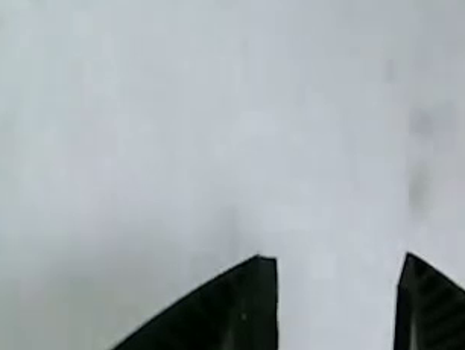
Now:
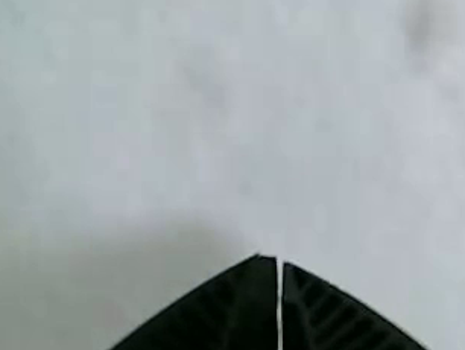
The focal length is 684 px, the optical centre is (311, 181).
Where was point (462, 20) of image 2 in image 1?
[446, 202]
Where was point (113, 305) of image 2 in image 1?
out of view
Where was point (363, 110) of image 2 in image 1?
[367, 274]
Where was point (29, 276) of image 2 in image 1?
out of view
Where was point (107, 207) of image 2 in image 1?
out of view
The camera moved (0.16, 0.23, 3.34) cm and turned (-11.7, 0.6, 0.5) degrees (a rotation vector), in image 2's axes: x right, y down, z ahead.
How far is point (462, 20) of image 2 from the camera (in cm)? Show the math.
Match in image 1: (446, 202)
Lens distortion: small
Corrected for the turn = (446, 202) rotated by (11.7, -0.6, -0.5) degrees = (440, 60)
Shift in y = 60 - 20 = 40 px
Pixels from centre = 60 - 181 = -121 px
Depth = (focal length * move down - pixels from centre * move ahead) / shift = (684 * 0.23 - (-121) * 3.34) / 40 = (157.32 - (-404.14)) / 40 = 561.46 / 40 = 14.0 cm
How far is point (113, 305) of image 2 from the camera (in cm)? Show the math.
Match in image 1: out of view, so can't triangulate
Estimated depth: about 14.0 cm
